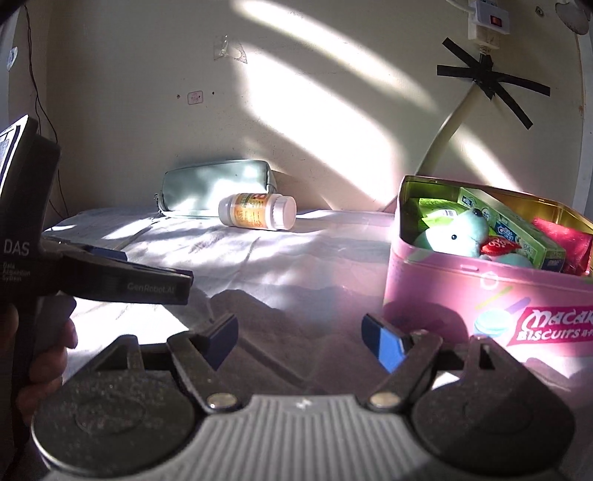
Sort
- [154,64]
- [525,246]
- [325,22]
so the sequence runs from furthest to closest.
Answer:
1. [154,64]
2. [325,22]
3. [525,246]

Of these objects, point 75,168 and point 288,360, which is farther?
point 75,168

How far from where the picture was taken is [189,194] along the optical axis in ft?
1.468

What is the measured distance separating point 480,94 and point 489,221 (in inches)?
8.82

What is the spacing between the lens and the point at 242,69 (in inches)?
14.72

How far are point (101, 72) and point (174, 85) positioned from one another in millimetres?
242

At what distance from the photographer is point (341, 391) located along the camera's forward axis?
147mm

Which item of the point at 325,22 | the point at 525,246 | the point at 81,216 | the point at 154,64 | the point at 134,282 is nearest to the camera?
the point at 134,282

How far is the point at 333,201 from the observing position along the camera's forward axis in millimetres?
461

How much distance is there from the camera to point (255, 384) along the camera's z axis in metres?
0.154

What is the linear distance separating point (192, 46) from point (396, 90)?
1.188ft

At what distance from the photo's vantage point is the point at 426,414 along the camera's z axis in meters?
0.048

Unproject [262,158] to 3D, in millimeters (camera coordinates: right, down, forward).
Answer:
(-71, -166, 446)

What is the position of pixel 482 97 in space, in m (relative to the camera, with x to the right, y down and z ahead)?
(0.287, -0.253, 0.318)

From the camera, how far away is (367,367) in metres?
0.162

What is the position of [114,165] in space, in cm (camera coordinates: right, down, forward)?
(-43.8, -20.8, 50.3)

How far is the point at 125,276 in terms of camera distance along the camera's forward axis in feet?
0.420

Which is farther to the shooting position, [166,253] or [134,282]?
[166,253]

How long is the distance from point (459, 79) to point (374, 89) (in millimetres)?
142

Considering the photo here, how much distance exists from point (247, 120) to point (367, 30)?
25.1 cm

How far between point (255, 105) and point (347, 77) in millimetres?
157

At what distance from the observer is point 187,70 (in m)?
0.383
